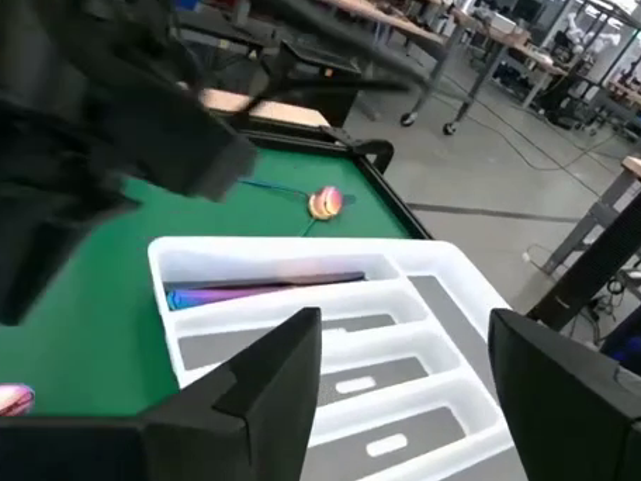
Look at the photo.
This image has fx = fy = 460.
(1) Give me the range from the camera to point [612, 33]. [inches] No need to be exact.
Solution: 188
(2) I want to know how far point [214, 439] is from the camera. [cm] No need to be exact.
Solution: 5
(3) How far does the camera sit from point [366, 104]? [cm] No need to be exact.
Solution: 394
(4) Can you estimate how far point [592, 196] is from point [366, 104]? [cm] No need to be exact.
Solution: 259
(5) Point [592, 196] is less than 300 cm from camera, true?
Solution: no
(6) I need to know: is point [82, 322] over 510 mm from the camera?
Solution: no
